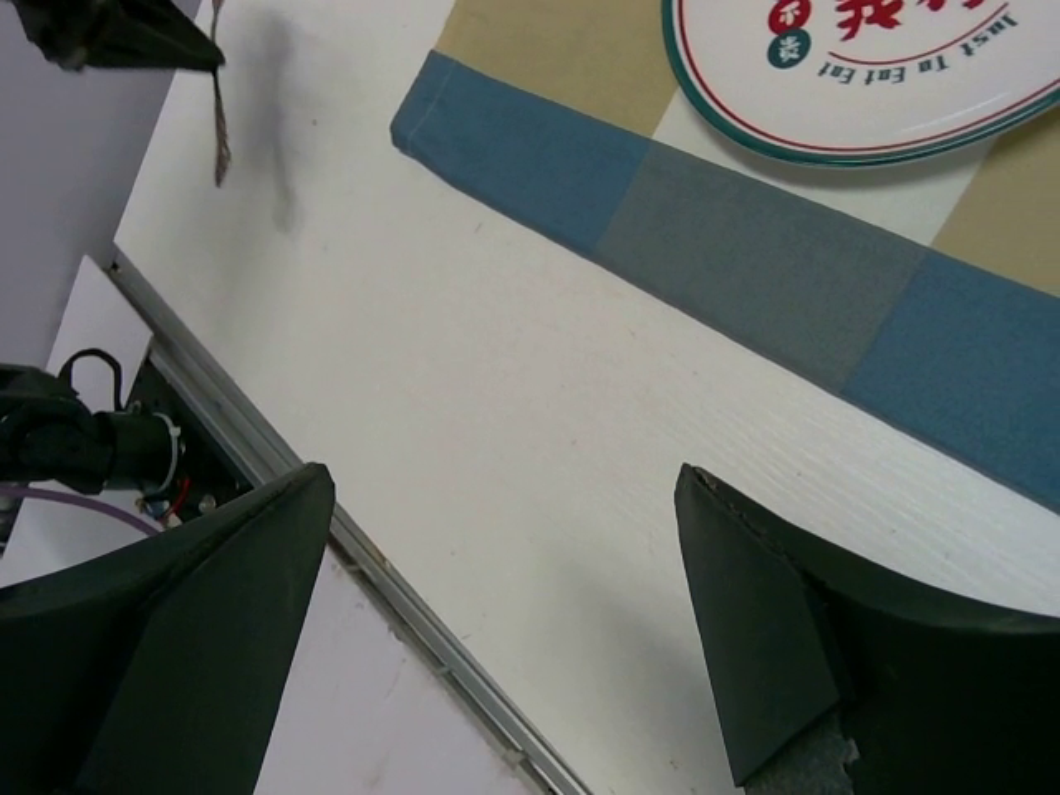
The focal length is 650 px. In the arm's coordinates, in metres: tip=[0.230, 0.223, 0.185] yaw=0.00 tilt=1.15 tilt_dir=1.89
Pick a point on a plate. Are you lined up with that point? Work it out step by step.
Plate: pixel (807, 81)
Where the gripper would land if lowered straight down: (730, 498)
Gap right in the picture ≈ 0.045 m
Gap up in the picture ≈ 0.179 m
Picture right, in the arm's axes = (cos(yaw), sin(yaw)) = (cos(0.00), sin(0.00)) = (1.000, 0.000)
Picture up, in the arm's axes = (-sin(yaw), cos(yaw)) = (0.000, 1.000)
Move = gap right * picture right + gap up * picture up = 0.045 * (1.000, 0.000) + 0.179 * (0.000, 1.000) = (0.045, 0.179) m
Target = tip + move = (0.230, 0.223) + (0.045, 0.179) = (0.275, 0.402) m
Distance to move = sqrt(0.045^2 + 0.179^2) = 0.185 m
Lined up (within 0.02 m)? 0.185 >= 0.02, so no
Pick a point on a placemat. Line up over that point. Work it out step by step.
Placemat: pixel (900, 285)
Where the gripper would land if lowered straight down: (730, 498)
Gap right in the picture ≈ 0.073 m
Gap up in the picture ≈ 0.083 m
Picture right, in the arm's axes = (cos(yaw), sin(yaw)) = (cos(0.00), sin(0.00)) = (1.000, 0.000)
Picture up, in the arm's axes = (-sin(yaw), cos(yaw)) = (0.000, 1.000)
Move = gap right * picture right + gap up * picture up = 0.073 * (1.000, 0.000) + 0.083 * (0.000, 1.000) = (0.073, 0.083) m
Target = tip + move = (0.230, 0.223) + (0.073, 0.083) = (0.303, 0.306) m
Distance to move = sqrt(0.073^2 + 0.083^2) = 0.111 m
Lined up before the move (within 0.02 m)? 0.111 >= 0.02, so no
